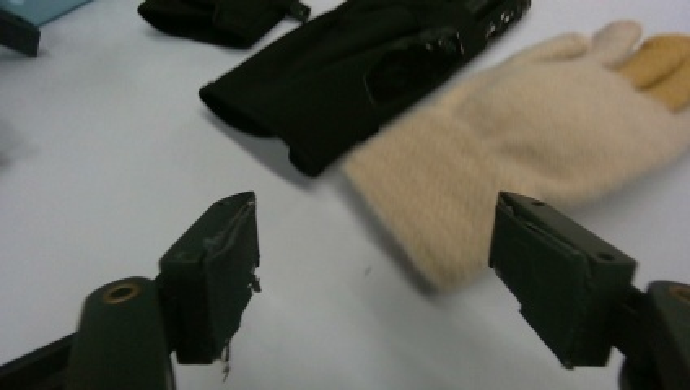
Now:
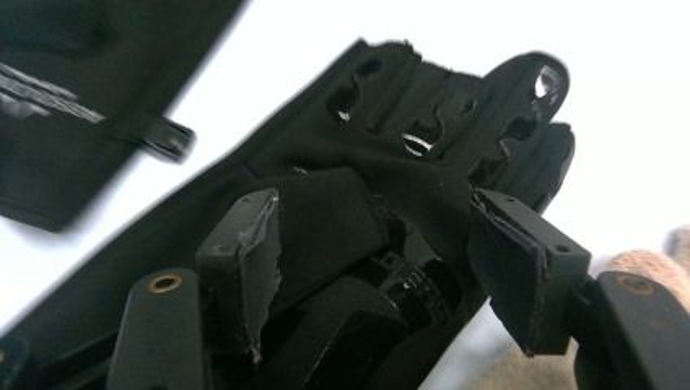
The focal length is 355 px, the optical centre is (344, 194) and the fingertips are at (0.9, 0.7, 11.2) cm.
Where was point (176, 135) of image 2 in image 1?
[302, 9]
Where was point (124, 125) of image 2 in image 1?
[279, 1]
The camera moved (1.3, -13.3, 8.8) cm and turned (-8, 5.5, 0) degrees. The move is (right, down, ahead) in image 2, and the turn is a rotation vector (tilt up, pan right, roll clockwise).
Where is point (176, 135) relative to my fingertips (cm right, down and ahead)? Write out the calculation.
In image 1: (302, 9)
Lens distortion: small
Corrected for the turn = (302, 9) rotated by (8, -5.5, 0) degrees = (261, -63)
Parallax in y = -63 − 135 = -198 px
Pixels from centre = -63 − 194 = -257 px
Depth = (focal length × move down − pixels from centre × move ahead) ÷ parallax = (355 × (-13.3) − (-257) × 8.8) ÷ (-198) = (-4721.5 − (-2261.6)) ÷ (-198) = -2459.9 ÷ (-198) = 12.4 cm
Right of the camera = (x − centre x) × depth ÷ focal length = (176 − 344) × 12.4 ÷ 355 = -5.9 cm
Down from the camera = (y − centre y) × depth ÷ focal length = (135 − 194) × 12.4 ÷ 355 = -2.1 cm
From the fingertips = (right, down, depth) − fingertips = (-5.9, -2.1, 12.4) − (0.9, 0.7, 11.2) = (-6.8, -2.8, 1.2) cm
Would closing now pinch that exact spot? no
